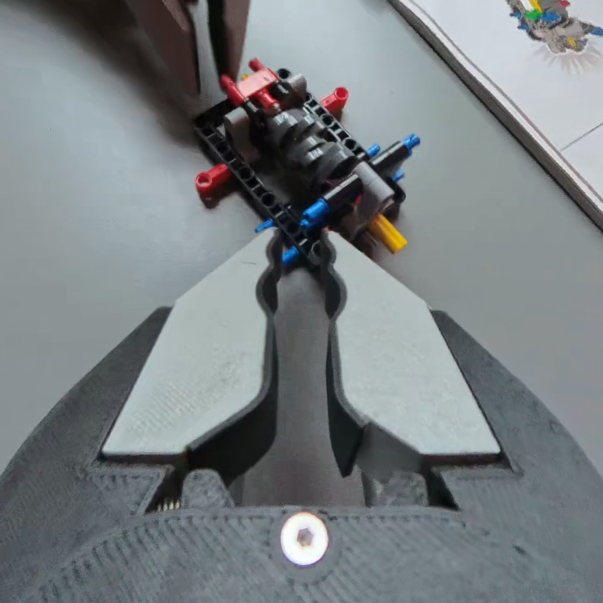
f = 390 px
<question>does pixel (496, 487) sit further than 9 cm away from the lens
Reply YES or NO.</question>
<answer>NO</answer>
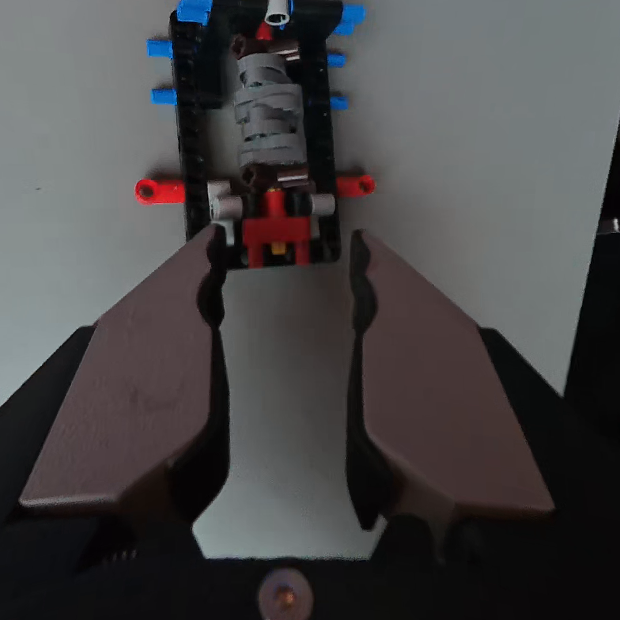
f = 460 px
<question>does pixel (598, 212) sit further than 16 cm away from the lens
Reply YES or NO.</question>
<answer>YES</answer>
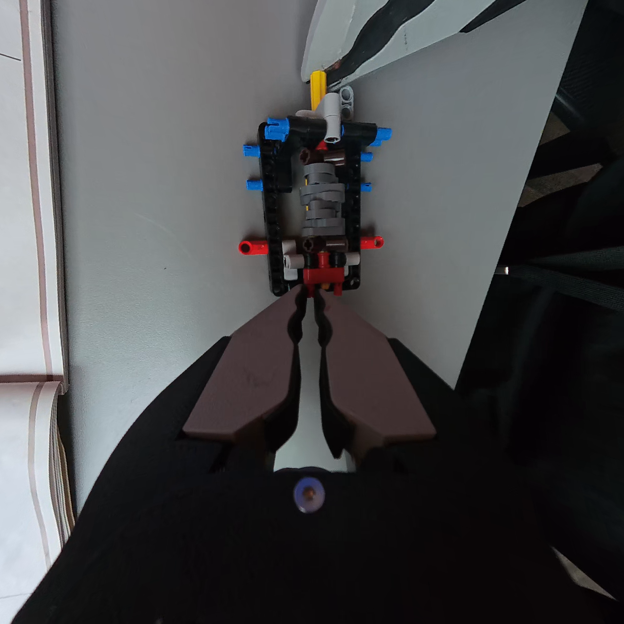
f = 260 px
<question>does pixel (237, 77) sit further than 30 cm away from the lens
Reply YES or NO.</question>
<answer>NO</answer>
